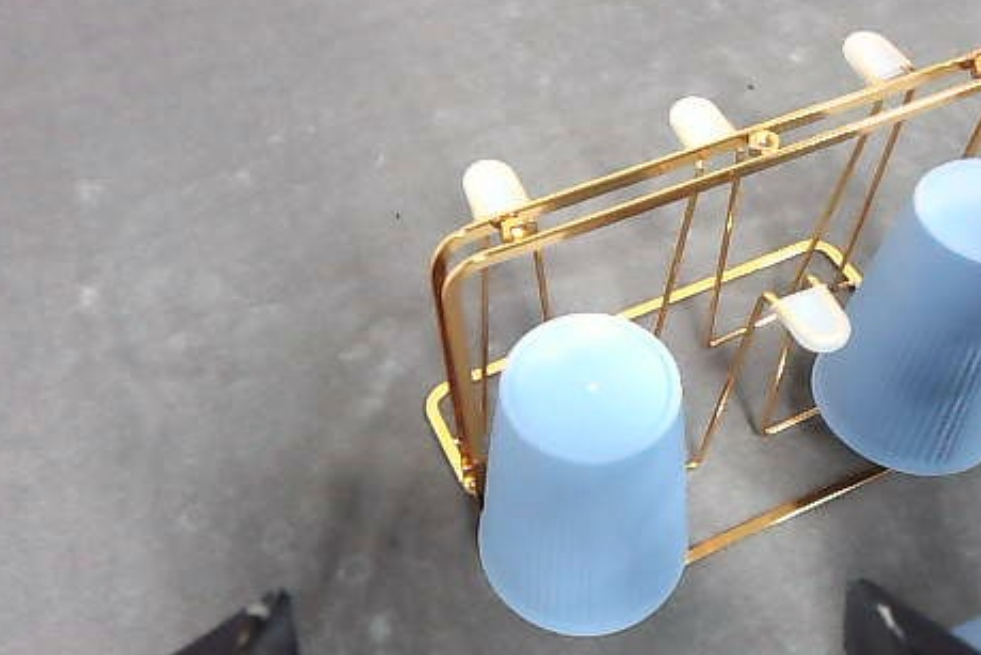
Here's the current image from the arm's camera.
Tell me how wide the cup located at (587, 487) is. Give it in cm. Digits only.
6.4

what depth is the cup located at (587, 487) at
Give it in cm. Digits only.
28.5

